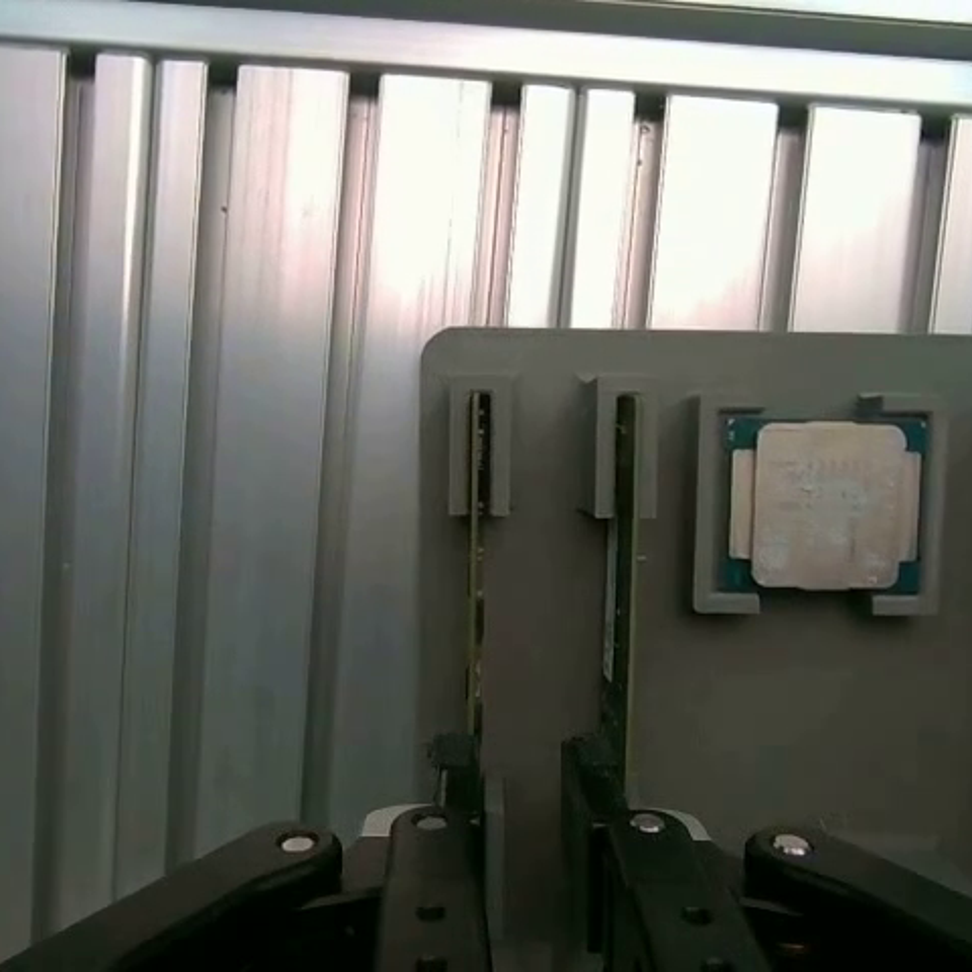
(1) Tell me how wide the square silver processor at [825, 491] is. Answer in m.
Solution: roughly 0.049 m
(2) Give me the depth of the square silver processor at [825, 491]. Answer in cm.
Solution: roughly 20.5 cm
